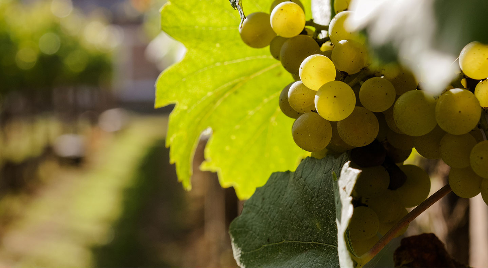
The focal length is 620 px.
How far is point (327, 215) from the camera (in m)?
0.221
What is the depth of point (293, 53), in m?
0.235
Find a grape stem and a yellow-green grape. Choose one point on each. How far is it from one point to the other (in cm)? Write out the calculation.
Grape stem: pixel (405, 222), depth ≈ 21.0 cm
Yellow-green grape: pixel (457, 111), depth ≈ 18.9 cm
Difference across the image ≈ 3.8 cm
Depth difference = 21.0 - 18.9 = 2.1 cm
Distance = sqrt(difference across the image^2 + depth difference^2) = sqrt(3.8^2 + 2.1^2) = 4.3 cm
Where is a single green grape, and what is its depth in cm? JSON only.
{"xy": [414, 112], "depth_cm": 19.9}
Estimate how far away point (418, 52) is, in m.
0.161
